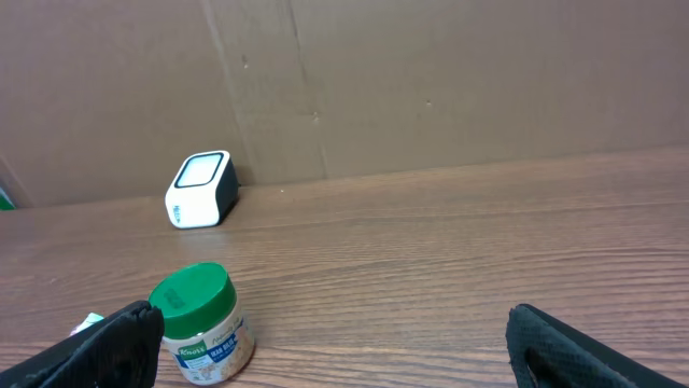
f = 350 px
Measured left/right from the fingertips, the jar sits 0.105 m to the left.
Along the tool axis, the jar sits beyond the tool tip by 0.130 m.
Relative to the gripper, the green lid is on the left.
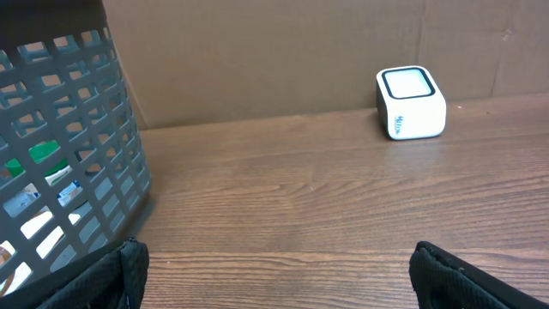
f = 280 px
Measured left/right from the fingertips, the grey plastic lattice basket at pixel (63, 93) sits 0.187 m to the left.
Along the tool axis, the grey plastic lattice basket sits beyond the tool tip by 0.172 m.
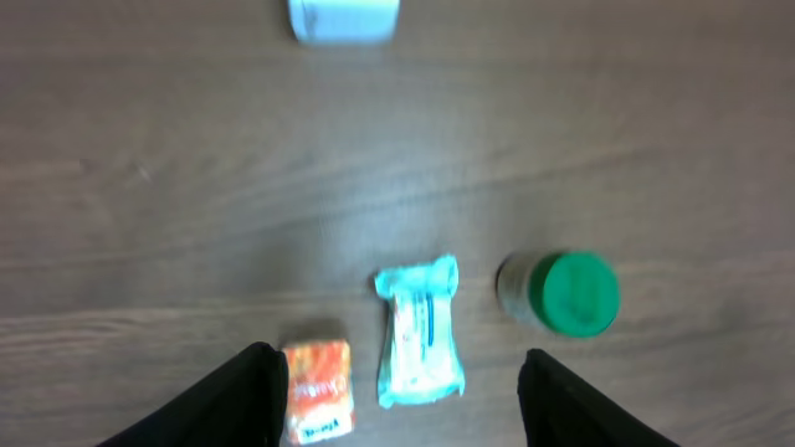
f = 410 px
Measured left/right from the fingertips, the orange packet at pixel (318, 420) sits 0.062 m to the left.
Along the tool axis, the teal packet at pixel (420, 373) sits beyond the tool tip by 0.175 m.
